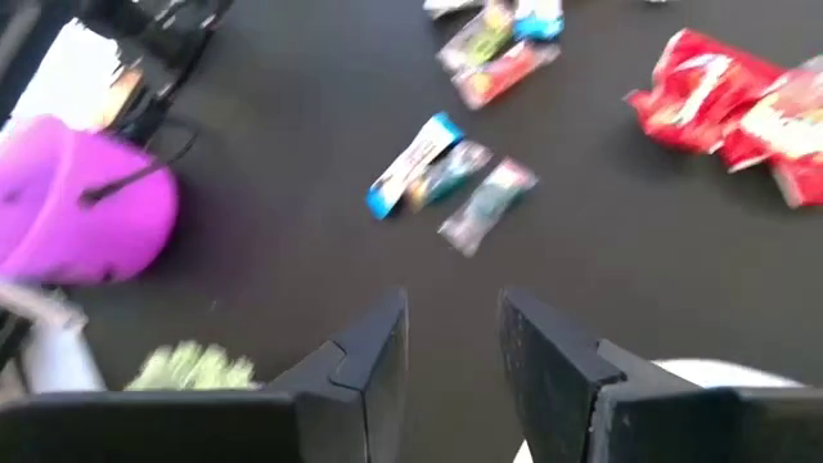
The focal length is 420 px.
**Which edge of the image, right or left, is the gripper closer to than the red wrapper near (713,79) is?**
left

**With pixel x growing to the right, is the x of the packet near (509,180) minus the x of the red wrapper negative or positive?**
negative

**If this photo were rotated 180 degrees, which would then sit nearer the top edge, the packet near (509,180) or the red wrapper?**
the packet

